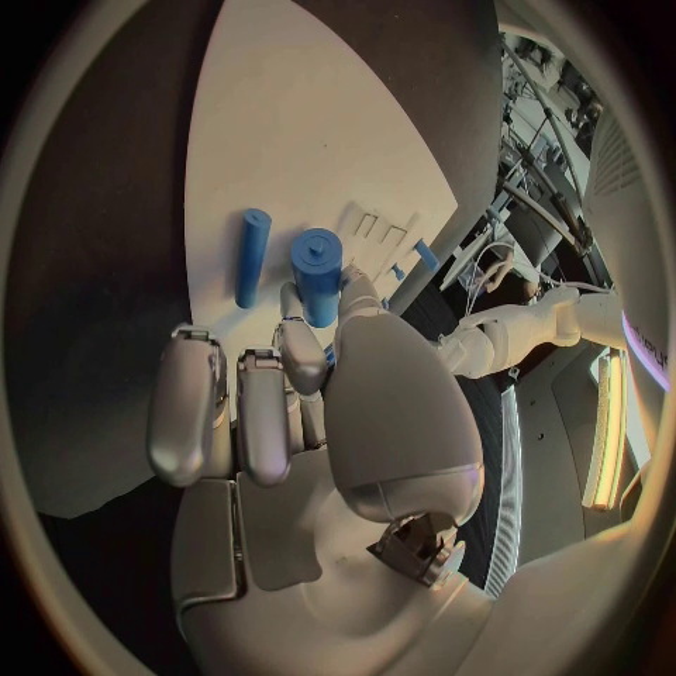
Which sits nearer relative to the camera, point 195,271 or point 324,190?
point 195,271

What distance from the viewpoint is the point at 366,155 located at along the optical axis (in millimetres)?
103

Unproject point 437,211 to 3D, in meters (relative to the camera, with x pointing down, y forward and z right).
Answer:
(-0.151, 0.236, 0.157)

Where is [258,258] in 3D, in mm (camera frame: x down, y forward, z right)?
(-33, 93, -40)

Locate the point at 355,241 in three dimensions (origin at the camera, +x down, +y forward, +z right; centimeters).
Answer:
(-6.4, 15.0, 1.9)

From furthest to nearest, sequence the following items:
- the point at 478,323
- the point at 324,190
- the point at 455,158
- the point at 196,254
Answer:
the point at 478,323
the point at 455,158
the point at 324,190
the point at 196,254

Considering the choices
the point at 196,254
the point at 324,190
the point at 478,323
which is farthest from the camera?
the point at 478,323

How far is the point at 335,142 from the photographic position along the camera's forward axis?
8.5cm

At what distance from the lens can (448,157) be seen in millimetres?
154

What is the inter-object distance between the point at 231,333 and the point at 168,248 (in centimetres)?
8.4

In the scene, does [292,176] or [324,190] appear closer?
[292,176]

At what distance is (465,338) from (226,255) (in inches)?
16.55

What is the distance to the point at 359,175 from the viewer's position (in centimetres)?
11.3

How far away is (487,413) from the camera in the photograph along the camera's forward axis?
1757mm

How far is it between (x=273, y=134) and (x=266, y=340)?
156 mm

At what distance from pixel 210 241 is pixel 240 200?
2.3 centimetres

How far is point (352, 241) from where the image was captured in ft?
0.49

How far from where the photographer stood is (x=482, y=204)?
0.40 m

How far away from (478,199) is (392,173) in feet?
1.33

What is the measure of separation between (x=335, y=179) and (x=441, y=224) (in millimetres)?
282

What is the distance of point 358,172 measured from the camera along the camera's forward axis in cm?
11.1

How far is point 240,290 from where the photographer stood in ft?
0.34

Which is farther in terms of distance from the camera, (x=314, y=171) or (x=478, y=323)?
(x=478, y=323)
